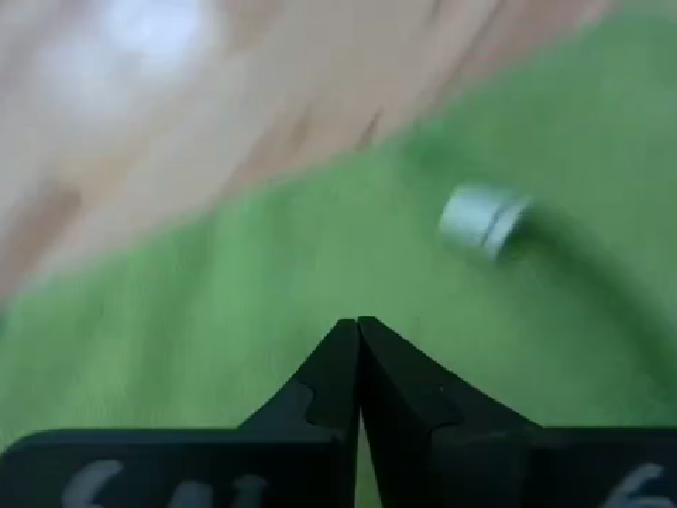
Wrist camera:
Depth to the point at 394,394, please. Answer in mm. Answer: Approx. 72 millimetres.
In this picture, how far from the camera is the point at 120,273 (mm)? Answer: Approx. 151 millimetres.
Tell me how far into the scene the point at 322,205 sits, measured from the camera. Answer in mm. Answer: Approx. 157 millimetres.
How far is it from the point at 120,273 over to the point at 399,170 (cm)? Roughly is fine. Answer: Approx. 10 centimetres.
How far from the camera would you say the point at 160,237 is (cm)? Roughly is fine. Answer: Approx. 16 centimetres.
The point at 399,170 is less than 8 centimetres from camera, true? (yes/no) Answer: No.
